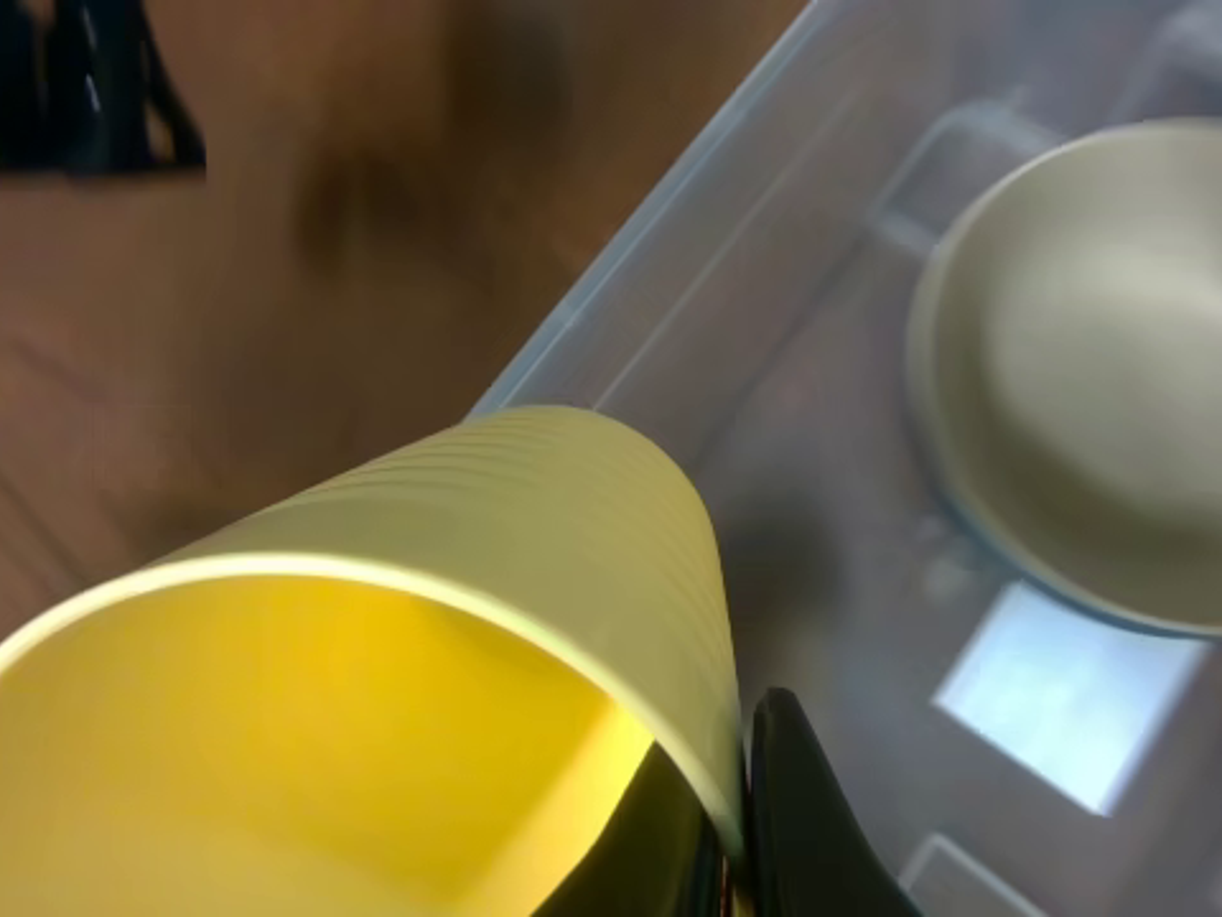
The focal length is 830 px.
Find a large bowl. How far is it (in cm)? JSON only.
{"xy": [1213, 393], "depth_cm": 31.1}
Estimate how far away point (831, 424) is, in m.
0.365
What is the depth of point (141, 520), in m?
0.403
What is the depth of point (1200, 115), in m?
0.305
